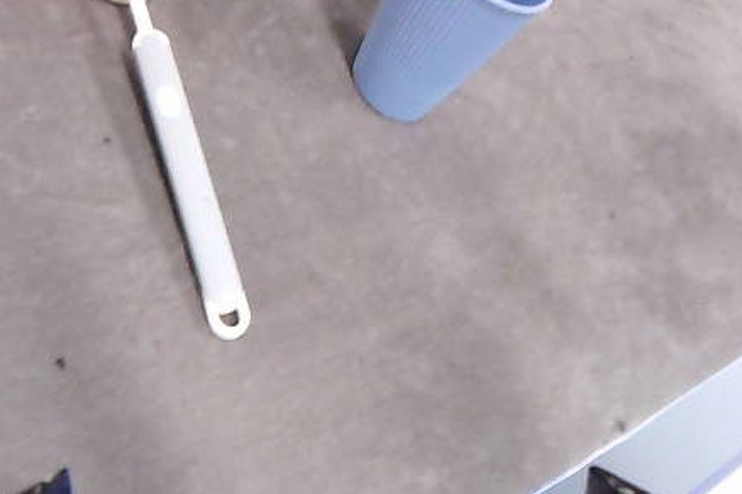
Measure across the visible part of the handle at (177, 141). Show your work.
Physical span ≈ 16.4 cm
Opposite edges: (145, 29), (235, 338)
Apparent span = √((235 − 145)² + (338 − 29)²) = 322 px
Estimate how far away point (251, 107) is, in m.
0.42
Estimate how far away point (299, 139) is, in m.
0.43
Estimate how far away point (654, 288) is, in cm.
52.3
